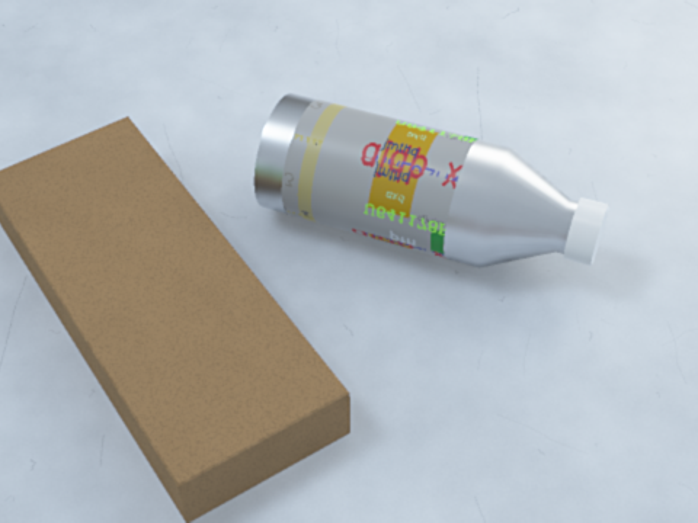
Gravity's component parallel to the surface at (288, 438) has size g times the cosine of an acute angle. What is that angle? 0°.
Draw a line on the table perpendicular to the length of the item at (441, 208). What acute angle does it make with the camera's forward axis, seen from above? 22°.
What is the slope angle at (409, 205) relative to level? 62°.
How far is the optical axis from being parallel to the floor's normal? 41°.
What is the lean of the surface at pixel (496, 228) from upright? 23°.
